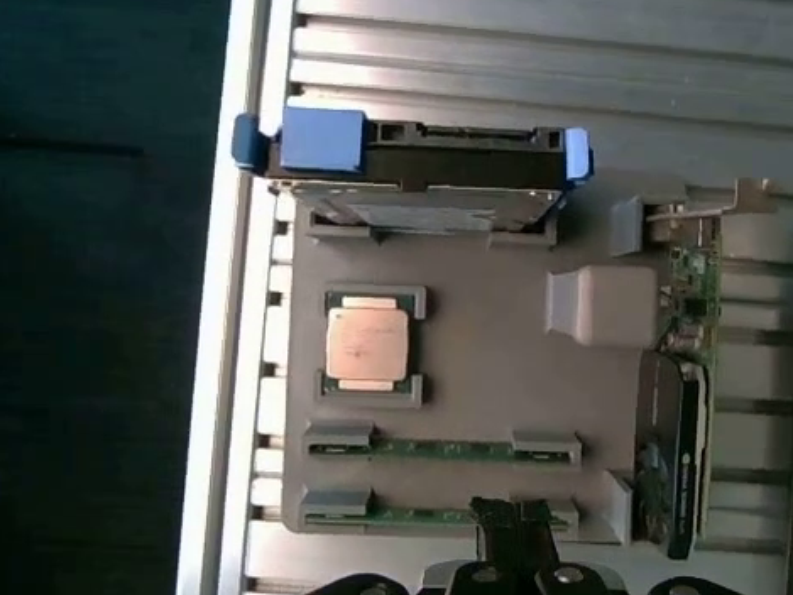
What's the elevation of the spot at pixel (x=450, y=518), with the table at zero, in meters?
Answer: Approximately 0.018 m.
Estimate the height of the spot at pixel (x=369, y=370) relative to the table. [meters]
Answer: Approximately 0.025 m.
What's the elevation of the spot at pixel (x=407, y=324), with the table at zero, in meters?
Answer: Approximately 0.022 m.
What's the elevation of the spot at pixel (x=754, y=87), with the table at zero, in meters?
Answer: Approximately 0.000 m.
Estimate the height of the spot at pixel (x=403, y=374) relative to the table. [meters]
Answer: Approximately 0.025 m.
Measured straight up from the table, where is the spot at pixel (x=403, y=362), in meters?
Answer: Approximately 0.025 m.
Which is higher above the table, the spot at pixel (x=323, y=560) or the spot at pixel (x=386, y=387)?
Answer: The spot at pixel (x=386, y=387).
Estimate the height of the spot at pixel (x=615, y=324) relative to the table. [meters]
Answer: Approximately 0.149 m.
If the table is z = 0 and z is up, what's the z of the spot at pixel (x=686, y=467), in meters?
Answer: Approximately 0.084 m.
